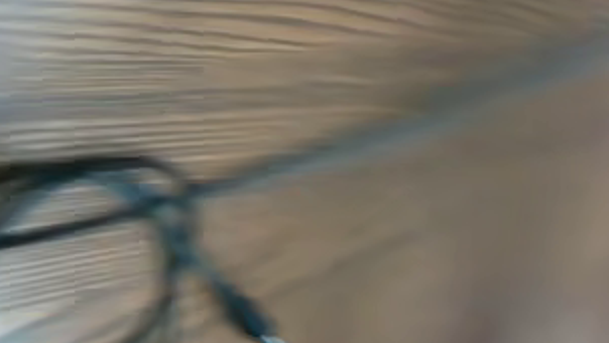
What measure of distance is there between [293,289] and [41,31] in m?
0.209

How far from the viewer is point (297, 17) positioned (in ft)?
1.076

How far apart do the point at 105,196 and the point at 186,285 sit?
0.071 metres

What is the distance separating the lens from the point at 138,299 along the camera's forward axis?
306 mm

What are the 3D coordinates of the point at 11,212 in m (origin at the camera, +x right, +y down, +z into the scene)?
(-0.118, 0.017, 0.251)

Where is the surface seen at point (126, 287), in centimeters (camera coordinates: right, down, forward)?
(-8.4, 5.4, 30.0)

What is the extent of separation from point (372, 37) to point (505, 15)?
5.04 inches

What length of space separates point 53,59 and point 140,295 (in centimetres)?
12.1

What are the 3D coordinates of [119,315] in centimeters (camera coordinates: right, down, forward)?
(-8.8, 6.8, 30.2)

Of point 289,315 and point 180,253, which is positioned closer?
point 180,253

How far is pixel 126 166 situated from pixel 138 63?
0.046 meters

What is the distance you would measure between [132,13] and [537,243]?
16.56 inches

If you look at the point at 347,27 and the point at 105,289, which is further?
the point at 347,27

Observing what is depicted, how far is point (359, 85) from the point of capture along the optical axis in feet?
1.226

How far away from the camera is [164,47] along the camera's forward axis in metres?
0.281

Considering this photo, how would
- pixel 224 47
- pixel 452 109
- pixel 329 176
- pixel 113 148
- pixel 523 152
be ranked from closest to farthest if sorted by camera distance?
1. pixel 113 148
2. pixel 224 47
3. pixel 329 176
4. pixel 452 109
5. pixel 523 152

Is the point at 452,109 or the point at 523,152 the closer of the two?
the point at 452,109

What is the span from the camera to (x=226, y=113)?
31.4 centimetres

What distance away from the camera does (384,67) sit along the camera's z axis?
0.383 m

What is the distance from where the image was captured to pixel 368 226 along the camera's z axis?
413 millimetres

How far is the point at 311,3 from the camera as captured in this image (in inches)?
13.07

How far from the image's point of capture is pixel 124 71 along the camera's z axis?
0.270m

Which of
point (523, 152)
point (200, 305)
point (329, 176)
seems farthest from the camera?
point (523, 152)
